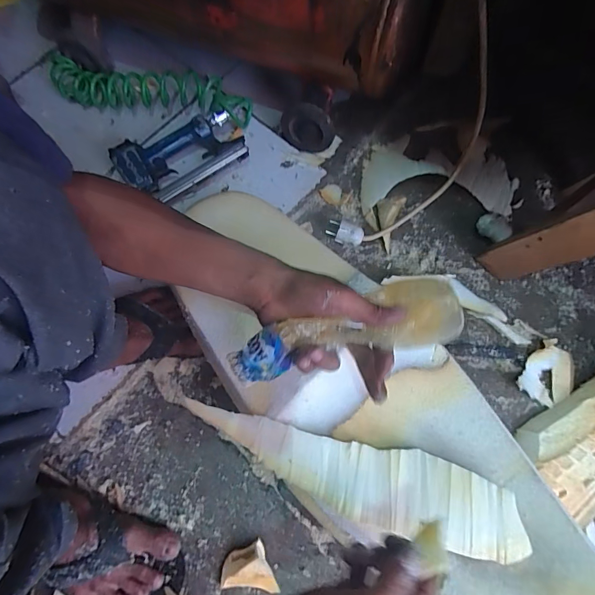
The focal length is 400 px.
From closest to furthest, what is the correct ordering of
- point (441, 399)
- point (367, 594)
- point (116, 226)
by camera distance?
point (367, 594), point (116, 226), point (441, 399)

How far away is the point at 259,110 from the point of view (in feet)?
2.394

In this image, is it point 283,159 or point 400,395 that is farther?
point 283,159

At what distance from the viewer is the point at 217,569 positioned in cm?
52.1

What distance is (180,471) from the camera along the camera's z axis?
0.557 meters

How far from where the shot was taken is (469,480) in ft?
1.359

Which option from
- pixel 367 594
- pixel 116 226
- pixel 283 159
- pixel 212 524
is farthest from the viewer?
pixel 283 159

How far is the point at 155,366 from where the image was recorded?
0.605m

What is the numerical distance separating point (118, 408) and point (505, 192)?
720 mm

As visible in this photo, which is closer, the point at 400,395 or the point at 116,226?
the point at 116,226

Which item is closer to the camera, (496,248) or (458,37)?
(496,248)

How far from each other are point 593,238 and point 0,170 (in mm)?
552

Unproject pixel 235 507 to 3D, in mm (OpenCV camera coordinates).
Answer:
(-86, 289, 543)

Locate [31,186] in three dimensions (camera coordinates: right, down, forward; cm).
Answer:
(-15.0, -6.2, 22.3)

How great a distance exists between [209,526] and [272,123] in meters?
0.657

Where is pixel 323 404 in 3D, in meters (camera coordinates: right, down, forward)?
(0.031, 0.127, 0.466)

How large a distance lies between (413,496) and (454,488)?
43 mm

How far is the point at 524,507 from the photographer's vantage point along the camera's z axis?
1.351 ft

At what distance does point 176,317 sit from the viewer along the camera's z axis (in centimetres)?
59.0

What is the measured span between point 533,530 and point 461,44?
2.419ft

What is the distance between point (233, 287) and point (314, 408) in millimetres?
181

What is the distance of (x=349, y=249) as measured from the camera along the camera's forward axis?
0.667 m

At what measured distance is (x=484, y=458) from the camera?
44.1cm
